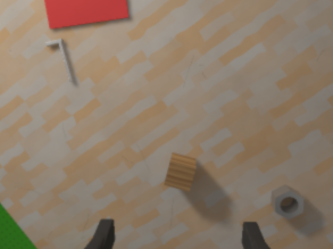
Horizontal alignment with the hex key requires moving which way, left or right?
Answer: left
The block at (x=181, y=172) vs the nut, closer to tool tip?
Answer: the block
Compute the distance along the gripper's forward axis from the finger tips to the hex key.
Answer: 126 millimetres
